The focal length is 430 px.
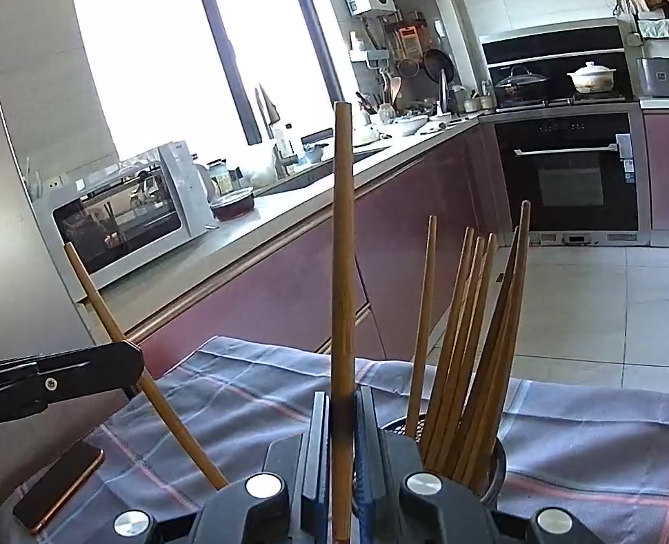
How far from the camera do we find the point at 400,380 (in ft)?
1.390

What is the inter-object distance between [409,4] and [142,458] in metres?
3.017

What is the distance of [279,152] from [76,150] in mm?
822

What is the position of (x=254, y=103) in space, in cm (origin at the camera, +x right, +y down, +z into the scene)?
(-37.0, -78.1, 183.2)

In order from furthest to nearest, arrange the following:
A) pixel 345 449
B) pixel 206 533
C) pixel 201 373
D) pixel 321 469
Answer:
pixel 201 373 > pixel 345 449 > pixel 321 469 > pixel 206 533

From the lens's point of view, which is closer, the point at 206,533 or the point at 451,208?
the point at 206,533

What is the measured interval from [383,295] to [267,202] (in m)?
0.476

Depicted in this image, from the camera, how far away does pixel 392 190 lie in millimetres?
1430

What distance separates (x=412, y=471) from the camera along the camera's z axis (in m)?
0.084

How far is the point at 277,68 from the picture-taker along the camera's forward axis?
202.0 cm

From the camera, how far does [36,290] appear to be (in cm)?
49.5

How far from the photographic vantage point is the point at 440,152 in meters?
1.775

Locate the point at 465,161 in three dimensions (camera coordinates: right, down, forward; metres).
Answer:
(0.655, -0.561, 2.020)

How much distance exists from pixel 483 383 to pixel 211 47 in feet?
6.245

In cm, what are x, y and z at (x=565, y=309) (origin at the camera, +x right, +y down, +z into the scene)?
(101.0, 15.2, 165.7)

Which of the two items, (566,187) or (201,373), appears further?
(566,187)

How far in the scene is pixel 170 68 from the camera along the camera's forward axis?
1502 millimetres

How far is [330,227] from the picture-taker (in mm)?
1161

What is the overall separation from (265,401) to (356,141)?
179.4 cm

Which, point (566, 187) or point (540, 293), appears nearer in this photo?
point (540, 293)

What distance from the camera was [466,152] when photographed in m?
2.035

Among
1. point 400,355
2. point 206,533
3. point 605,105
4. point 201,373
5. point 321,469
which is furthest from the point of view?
point 605,105

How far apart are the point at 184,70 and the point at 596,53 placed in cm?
219.9
